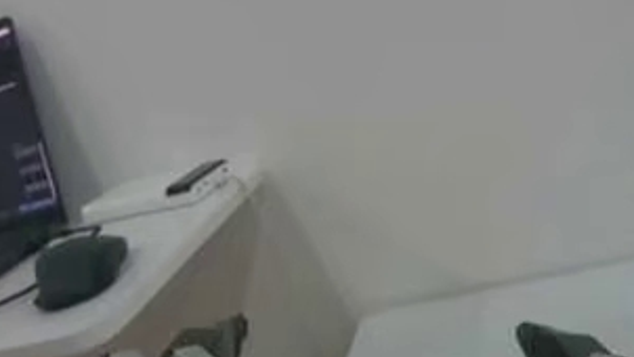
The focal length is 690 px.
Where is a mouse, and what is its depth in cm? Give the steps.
Pixel: (76, 267)
Endpoints: (38, 283), (126, 253)
Size in pixels = √((126 − 38)² + (283 − 253)²) = 93 px
True size ≈ 7.3 cm
Distance from the camera = focal length × true size / size in pixels = 690 × 7.3 / 93 = 54.2 cm
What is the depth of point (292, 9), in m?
0.743
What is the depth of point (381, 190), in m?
0.776
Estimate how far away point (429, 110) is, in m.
0.739
